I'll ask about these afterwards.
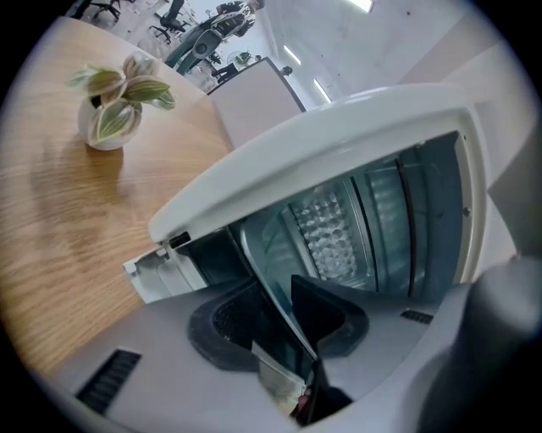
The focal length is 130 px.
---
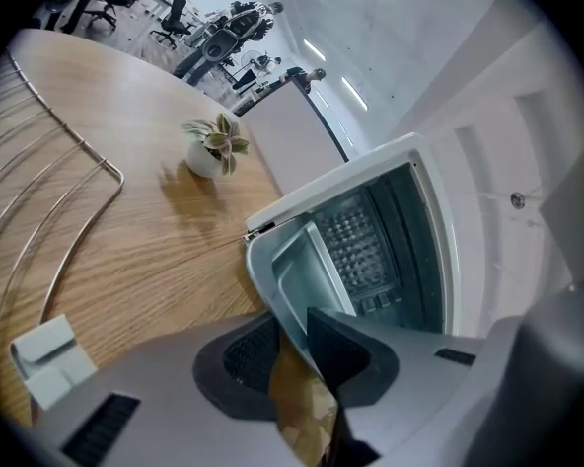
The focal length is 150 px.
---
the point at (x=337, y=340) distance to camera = 6.7 centimeters
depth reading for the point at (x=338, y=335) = 6.6 centimeters
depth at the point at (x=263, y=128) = 46.2 centimeters
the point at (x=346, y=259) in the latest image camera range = 42.0 centimeters
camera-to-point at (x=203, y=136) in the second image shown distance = 13.8 centimeters
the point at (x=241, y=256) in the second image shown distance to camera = 19.4 centimeters
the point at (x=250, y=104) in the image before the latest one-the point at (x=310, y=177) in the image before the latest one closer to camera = the point at (x=310, y=177) in the image before the latest one
